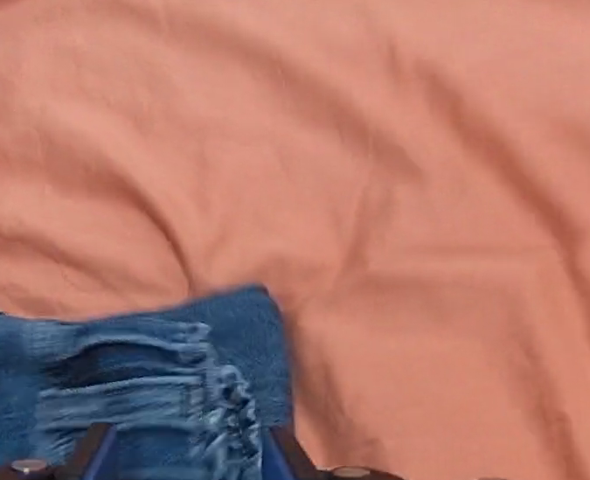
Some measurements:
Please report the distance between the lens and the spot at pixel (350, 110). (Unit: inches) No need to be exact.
12 inches
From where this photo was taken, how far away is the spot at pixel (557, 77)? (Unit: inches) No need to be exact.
12 inches
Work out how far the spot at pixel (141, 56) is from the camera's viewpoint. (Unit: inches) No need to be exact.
15 inches
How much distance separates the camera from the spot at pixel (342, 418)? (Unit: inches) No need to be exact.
8 inches
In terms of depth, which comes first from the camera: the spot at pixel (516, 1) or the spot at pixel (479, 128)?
the spot at pixel (479, 128)
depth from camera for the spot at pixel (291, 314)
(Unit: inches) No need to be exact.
10 inches
